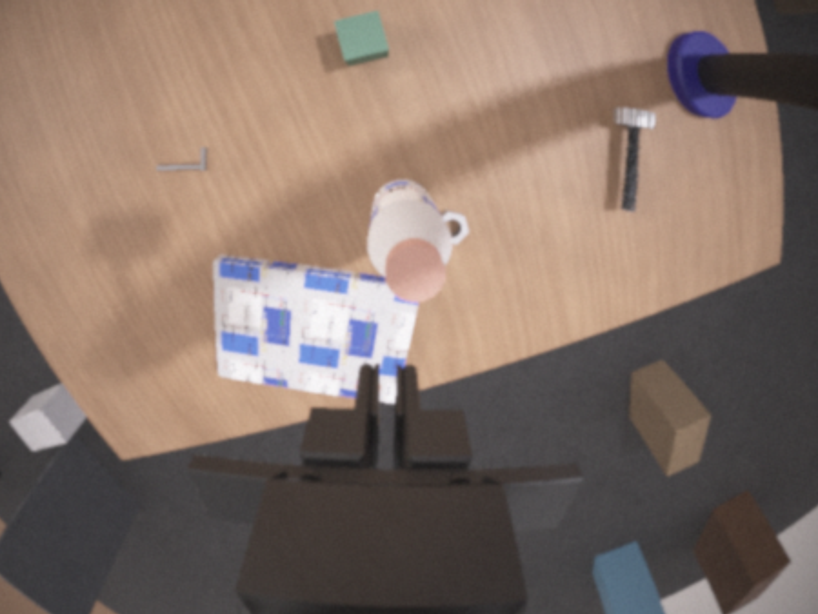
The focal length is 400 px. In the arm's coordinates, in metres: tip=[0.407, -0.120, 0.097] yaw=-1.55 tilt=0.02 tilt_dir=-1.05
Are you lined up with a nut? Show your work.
Nut: at (462, 224)
Going straight down, the gripper lands at: (387, 275)
Offset right in the picture ≈ 0.064 m
Offset up in the picture ≈ 0.005 m
Picture right, in the arm's axes = (cos(yaw), sin(yaw)) = (cos(-1.55), sin(-1.55)) = (0.021, -1.000)
Picture up, in the arm's axes = (-sin(yaw), cos(yaw)) = (1.000, 0.021)
Move = offset right × picture right + offset up × picture up = 0.064 × (0.021, -1.000) + 0.005 × (1.000, 0.021) = (0.006, -0.064) m
Target = tip + move = (0.407, -0.120) + (0.006, -0.064) = (0.413, -0.184) m
Distance to move = √(0.006² + (-0.064)²) = 0.064 m
Lined up (within 0.02 m)? 0.064 ≥ 0.02, so no
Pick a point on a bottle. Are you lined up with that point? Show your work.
Bottle: at (411, 257)
Going straight down, the gripper lands at: (387, 275)
Offset right in the picture ≈ 0.011 m
Offset up in the picture ≈ 0.023 m
Picture right, in the arm's axes = (cos(yaw), sin(yaw)) = (cos(-1.55), sin(-1.55)) = (0.021, -1.000)
Picture up, in the arm's axes = (-sin(yaw), cos(yaw)) = (1.000, 0.021)
Move = offset right × picture right + offset up × picture up = 0.011 × (0.021, -1.000) + 0.023 × (1.000, 0.021) = (0.023, -0.011) m
Target = tip + move = (0.407, -0.120) + (0.023, -0.011) = (0.430, -0.131) m
Distance to move = √(0.023² + (-0.011)²) = 0.025 m
Lined up (within 0.02 m)? 0.025 ≥ 0.02, so no
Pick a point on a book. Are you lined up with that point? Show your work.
Book: at (308, 326)
Going straight down, the gripper lands at: (387, 275)
Offset right in the picture ≈ -0.073 m
Offset up in the picture ≈ -0.095 m
Picture right, in the arm's axes = (cos(yaw), sin(yaw)) = (cos(-1.55), sin(-1.55)) = (0.021, -1.000)
Picture up, in the arm's axes = (-sin(yaw), cos(yaw)) = (1.000, 0.021)
Move = offset right × picture right + offset up × picture up = -0.073 × (0.021, -1.000) + (-0.095) × (1.000, 0.021) = (-0.097, 0.071) m
Target = tip + move = (0.407, -0.120) + (-0.097, 0.071) = (0.310, -0.049) m
Distance to move = √((-0.097)² + 0.071²) = 0.120 m
Lined up (within 0.02 m)? 0.120 ≥ 0.02, so no
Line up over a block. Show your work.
Block: at (362, 39)
Going straight down, the gripper lands at: (387, 275)
Offset right in the picture ≈ -0.019 m
Offset up in the picture ≈ 0.153 m
Picture right, in the arm's axes = (cos(yaw), sin(yaw)) = (cos(-1.55), sin(-1.55)) = (0.021, -1.000)
Picture up, in the arm's axes = (-sin(yaw), cos(yaw)) = (1.000, 0.021)
Move = offset right × picture right + offset up × picture up = -0.019 × (0.021, -1.000) + 0.153 × (1.000, 0.021) = (0.153, 0.022) m
Target = tip + move = (0.407, -0.120) + (0.153, 0.022) = (0.560, -0.098) m
Distance to move = √(0.153² + 0.022²) = 0.155 m
Lined up already (within 0.02 m)? 0.155 ≥ 0.02, so no
